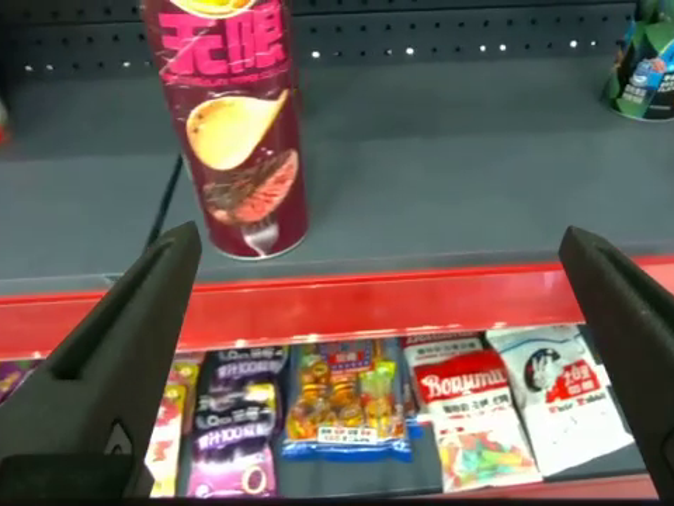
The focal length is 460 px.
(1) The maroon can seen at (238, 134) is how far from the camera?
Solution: around 22 centimeters
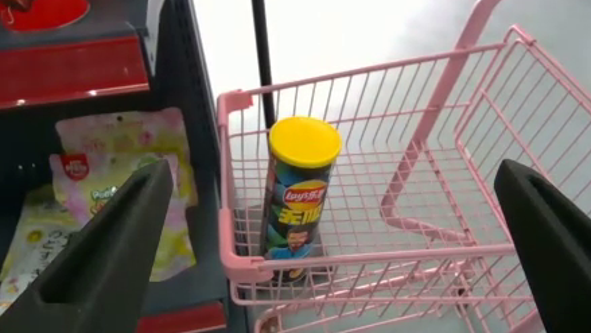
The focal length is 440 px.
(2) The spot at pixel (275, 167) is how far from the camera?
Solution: around 42 centimeters
